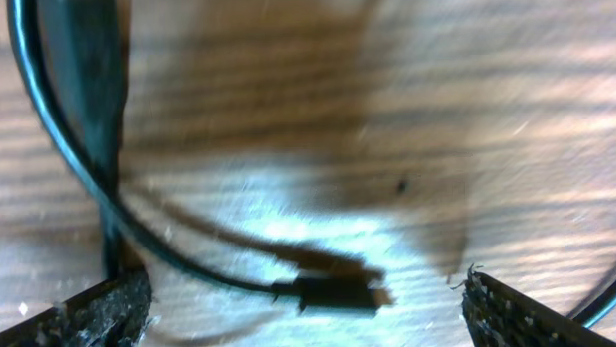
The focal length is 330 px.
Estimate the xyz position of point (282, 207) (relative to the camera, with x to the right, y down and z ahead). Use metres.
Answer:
(-0.007, 0.009, 0.088)

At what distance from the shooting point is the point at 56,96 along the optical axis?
73 millimetres

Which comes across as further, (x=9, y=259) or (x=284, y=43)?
(x=9, y=259)

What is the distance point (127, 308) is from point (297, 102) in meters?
0.069

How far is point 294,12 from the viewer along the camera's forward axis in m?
0.068

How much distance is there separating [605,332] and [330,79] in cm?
14.0

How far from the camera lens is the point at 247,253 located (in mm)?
94

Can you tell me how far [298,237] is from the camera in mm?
93

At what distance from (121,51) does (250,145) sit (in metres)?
0.034

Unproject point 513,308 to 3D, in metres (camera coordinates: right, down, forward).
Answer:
(0.047, 0.031, 0.073)

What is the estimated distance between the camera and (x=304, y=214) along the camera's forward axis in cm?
9.0

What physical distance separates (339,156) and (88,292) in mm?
68

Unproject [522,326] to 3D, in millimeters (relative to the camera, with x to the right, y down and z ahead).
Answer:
(47, 33, 70)

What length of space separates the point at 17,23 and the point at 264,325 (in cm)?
10.2

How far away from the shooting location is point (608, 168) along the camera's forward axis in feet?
0.290

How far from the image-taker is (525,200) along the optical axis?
0.092 m

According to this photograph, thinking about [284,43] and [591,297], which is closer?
[284,43]

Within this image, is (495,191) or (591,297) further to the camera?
(591,297)

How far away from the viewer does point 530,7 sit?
0.229 ft

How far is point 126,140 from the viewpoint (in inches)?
3.07

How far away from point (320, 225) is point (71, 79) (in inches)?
2.72
